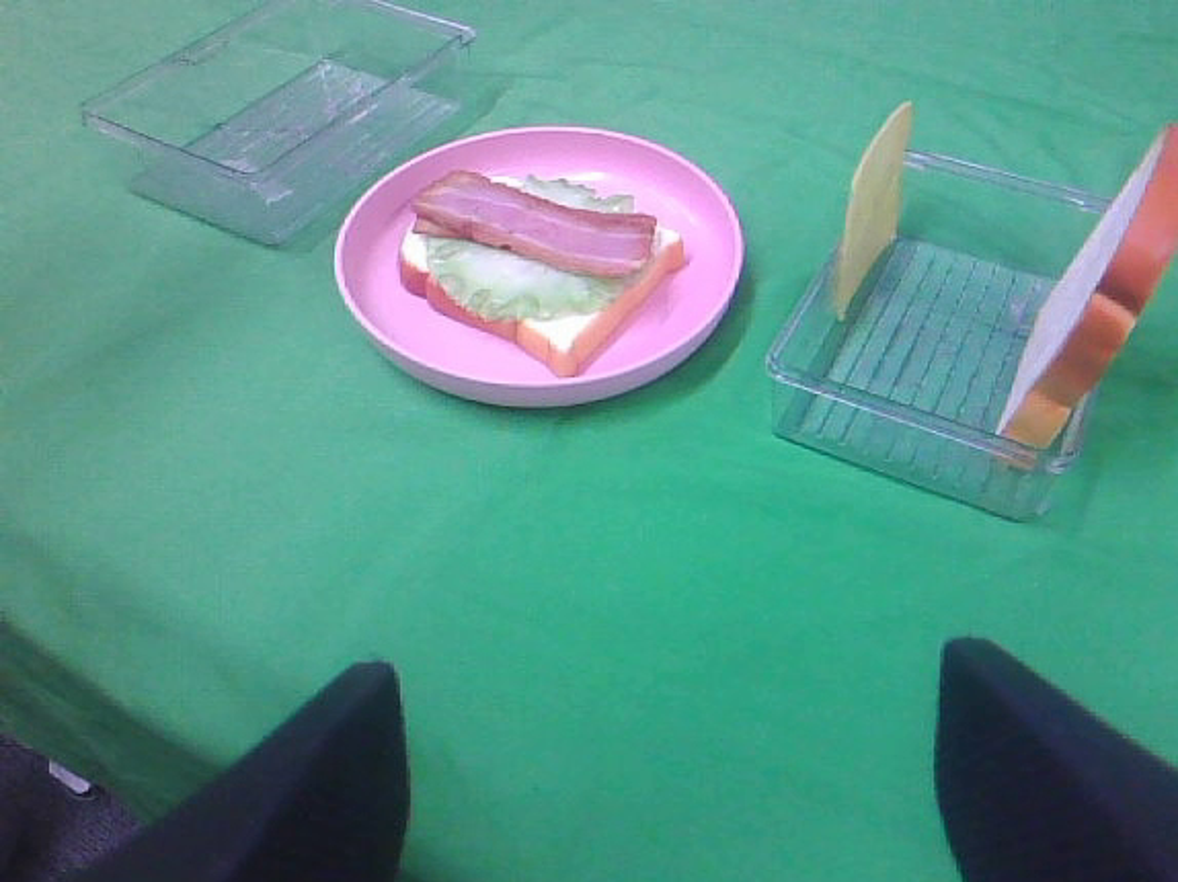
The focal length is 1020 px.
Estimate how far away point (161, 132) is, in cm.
63.8
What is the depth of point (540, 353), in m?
0.493
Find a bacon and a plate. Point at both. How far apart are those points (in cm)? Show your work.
Bacon: pixel (462, 206), depth ≈ 53.2 cm
Plate: pixel (462, 359), depth ≈ 49.7 cm
Gap in the image plane ≈ 8.3 cm
Depth gap = 53.2 - 49.7 = 3.5 cm
Distance = √(gap in the image plane² + depth gap²) = √(8.3² + 3.5²) = 9.0 cm
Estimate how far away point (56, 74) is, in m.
0.676
